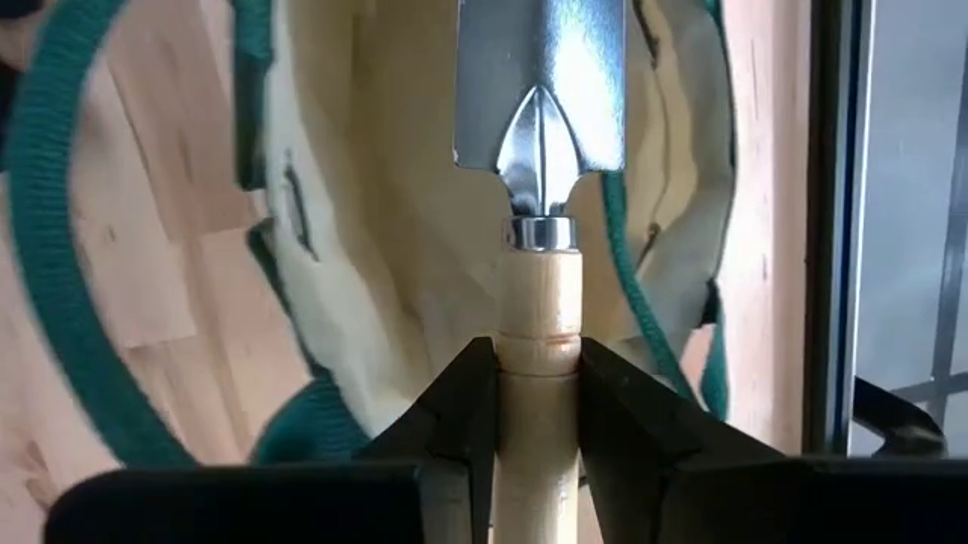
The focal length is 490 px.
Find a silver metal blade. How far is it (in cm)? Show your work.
Location: (539, 46)
Endpoints: (457, 107), (623, 107)
Apparent size = 623 − 457 = 166 px
Physical size ≈ 3.3 cm
Distance = focal length × physical size / apparent size = 490 × 3.3 / 166 = 9.7 cm
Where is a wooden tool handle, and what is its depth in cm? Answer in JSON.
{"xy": [539, 302], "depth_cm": 9.2}
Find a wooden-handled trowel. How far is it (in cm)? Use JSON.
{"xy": [539, 126], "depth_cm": 9.2}
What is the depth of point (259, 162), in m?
0.234
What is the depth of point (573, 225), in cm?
9.5
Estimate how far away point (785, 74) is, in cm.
27.7
